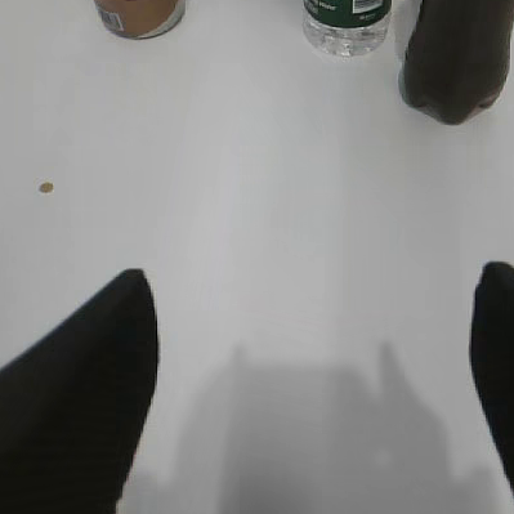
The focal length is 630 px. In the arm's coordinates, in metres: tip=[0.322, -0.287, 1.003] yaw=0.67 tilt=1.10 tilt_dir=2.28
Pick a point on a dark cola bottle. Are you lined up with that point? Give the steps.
Dark cola bottle: pixel (473, 3)
Where the gripper would land if lowered straight down: (338, 503)
Error right in the image ≈ 0.072 m
Error up in the image ≈ 0.197 m
Image right, in the arm's axes = (cos(yaw), sin(yaw)) = (cos(0.67), sin(0.67)) = (0.784, 0.621)
Image up, in the arm's axes = (-sin(yaw), cos(yaw)) = (-0.621, 0.784)
Move = error right × image right + error up × image up = 0.072 × (0.784, 0.621) + 0.197 × (-0.621, 0.784) = (-0.066, 0.199) m
Target = tip + move = (0.322, -0.287) + (-0.066, 0.199) = (0.256, -0.088) m
Distance to move = √((-0.066)² + 0.199²) = 0.210 m
Lined up (within 0.02 m)? 0.210 ≥ 0.02, so no
